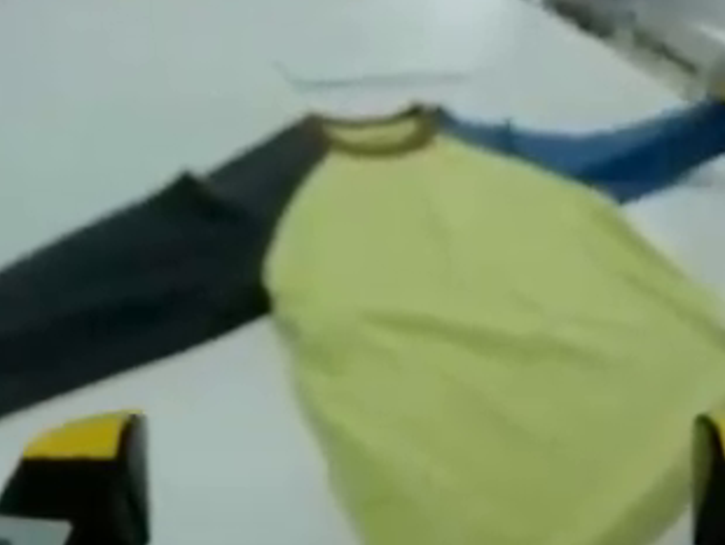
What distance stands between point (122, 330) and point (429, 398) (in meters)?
0.182

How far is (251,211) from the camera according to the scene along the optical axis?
357 millimetres

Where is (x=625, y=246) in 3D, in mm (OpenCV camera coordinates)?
(234, -19, 400)

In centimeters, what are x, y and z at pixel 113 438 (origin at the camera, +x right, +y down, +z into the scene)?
(-5.4, 3.7, 9.3)

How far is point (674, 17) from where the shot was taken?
370.4 centimetres

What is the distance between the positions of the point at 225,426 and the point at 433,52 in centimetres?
58.5

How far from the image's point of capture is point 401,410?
264 millimetres

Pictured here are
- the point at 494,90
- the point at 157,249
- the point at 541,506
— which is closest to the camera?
the point at 541,506

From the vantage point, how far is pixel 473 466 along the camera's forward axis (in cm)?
24.6

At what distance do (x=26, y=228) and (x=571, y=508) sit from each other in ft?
1.302

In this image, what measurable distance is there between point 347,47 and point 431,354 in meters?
0.469

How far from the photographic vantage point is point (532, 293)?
1.127 feet

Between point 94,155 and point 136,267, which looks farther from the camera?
point 94,155

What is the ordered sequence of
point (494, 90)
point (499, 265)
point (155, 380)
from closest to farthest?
point (155, 380) < point (499, 265) < point (494, 90)

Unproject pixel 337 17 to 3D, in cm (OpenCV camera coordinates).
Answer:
(-4.5, -38.6, 68.9)

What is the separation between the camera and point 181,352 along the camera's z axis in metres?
0.272

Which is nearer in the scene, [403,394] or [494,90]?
[403,394]

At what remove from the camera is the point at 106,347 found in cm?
26.1

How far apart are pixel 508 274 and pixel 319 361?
159 mm

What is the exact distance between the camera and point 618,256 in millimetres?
388

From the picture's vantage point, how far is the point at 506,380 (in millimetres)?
288

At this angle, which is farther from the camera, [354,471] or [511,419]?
[511,419]

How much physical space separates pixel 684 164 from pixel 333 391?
502mm
